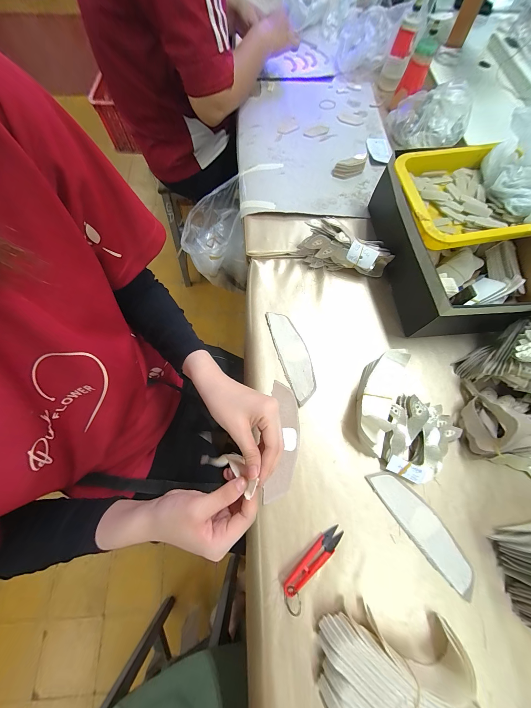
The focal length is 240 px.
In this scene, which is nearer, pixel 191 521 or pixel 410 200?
pixel 191 521

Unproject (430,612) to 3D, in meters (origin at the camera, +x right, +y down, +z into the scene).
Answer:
(0.213, 0.334, 0.315)

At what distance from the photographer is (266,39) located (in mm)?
625

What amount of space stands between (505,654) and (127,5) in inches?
46.01

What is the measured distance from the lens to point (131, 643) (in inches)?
31.71

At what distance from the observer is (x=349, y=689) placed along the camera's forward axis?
0.265 metres

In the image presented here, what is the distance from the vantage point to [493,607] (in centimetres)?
31.3

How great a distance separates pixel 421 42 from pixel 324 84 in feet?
0.757

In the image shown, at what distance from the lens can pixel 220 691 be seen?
392 millimetres

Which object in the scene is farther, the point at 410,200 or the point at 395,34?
the point at 395,34

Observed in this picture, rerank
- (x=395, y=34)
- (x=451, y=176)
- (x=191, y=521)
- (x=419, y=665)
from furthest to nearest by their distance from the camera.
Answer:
(x=395, y=34)
(x=451, y=176)
(x=419, y=665)
(x=191, y=521)

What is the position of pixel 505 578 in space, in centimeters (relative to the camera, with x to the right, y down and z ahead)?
(32.0, 29.9, 32.4)

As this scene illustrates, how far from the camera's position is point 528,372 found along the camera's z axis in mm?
350

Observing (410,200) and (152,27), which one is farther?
(152,27)

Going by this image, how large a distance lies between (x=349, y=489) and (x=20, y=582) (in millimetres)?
1272

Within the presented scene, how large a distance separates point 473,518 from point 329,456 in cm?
21.7

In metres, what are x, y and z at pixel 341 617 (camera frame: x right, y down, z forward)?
(0.094, 0.326, 0.301)

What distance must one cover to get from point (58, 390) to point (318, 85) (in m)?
0.939

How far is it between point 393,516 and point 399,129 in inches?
32.10

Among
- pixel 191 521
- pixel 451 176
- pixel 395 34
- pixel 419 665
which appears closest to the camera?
pixel 191 521

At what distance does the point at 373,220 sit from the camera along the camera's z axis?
52.2 cm

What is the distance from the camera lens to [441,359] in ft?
1.411

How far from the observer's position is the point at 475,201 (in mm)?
418
